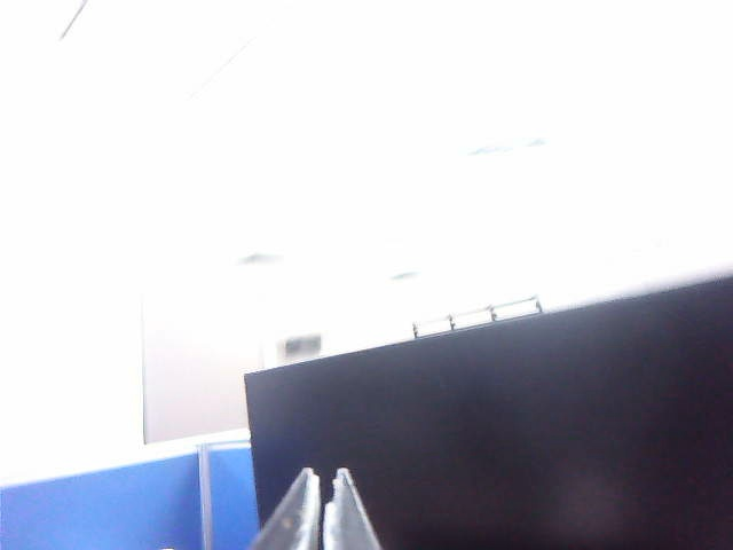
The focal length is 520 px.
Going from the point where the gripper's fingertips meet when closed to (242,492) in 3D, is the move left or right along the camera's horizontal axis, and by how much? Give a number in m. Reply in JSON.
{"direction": "left", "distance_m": 0.230}

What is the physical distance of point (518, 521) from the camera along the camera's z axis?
45.4 cm

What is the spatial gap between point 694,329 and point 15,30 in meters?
2.586

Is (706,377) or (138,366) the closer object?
(706,377)

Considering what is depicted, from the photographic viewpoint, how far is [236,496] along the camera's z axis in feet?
3.163

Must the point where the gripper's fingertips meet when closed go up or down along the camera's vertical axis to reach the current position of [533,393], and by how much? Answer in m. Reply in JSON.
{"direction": "down", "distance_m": 0.069}

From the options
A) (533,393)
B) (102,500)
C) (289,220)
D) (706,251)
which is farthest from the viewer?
(289,220)

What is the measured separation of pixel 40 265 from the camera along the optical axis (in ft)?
6.281

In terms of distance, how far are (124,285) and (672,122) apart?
118.09 inches

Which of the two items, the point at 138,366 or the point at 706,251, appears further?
the point at 706,251

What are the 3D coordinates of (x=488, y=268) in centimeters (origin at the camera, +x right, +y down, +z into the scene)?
(79.0, -3.1, 356.3)

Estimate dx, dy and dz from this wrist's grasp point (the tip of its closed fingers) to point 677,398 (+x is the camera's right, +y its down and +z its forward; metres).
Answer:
(0.239, 0.057, 0.300)

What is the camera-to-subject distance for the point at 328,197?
3434 mm

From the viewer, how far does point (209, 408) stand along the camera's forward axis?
7.508 ft

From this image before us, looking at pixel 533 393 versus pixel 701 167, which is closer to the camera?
pixel 533 393

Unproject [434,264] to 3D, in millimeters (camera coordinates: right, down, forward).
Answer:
(440, -66, 3715)

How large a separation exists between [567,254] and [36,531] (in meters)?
3.087

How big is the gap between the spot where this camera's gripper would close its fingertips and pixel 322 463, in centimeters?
54.8

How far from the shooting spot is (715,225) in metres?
2.827

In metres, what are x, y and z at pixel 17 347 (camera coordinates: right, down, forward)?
(-1.216, 0.255, 1.789)

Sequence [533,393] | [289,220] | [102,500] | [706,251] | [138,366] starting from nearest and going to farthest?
1. [533,393]
2. [102,500]
3. [138,366]
4. [706,251]
5. [289,220]

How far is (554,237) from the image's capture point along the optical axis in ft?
10.992

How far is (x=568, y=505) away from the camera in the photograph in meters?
0.429

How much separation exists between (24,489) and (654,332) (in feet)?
2.937

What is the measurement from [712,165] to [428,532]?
308.9 centimetres

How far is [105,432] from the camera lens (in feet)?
6.322

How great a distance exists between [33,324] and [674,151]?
3247 mm
